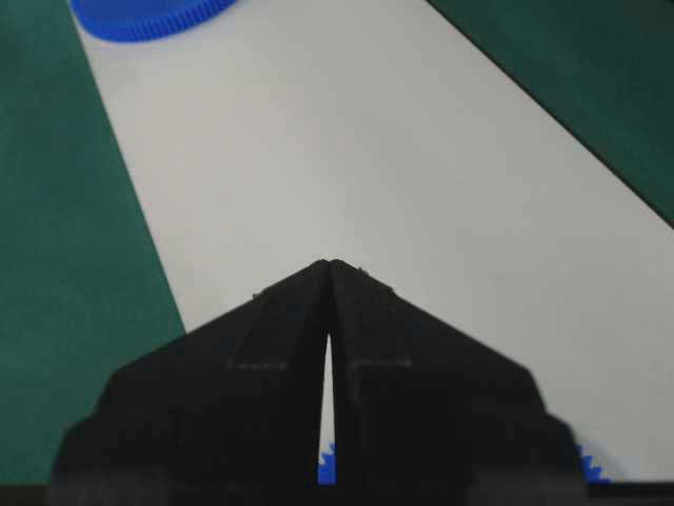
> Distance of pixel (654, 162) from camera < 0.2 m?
no
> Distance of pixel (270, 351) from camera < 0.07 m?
no
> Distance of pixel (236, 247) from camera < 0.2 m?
no
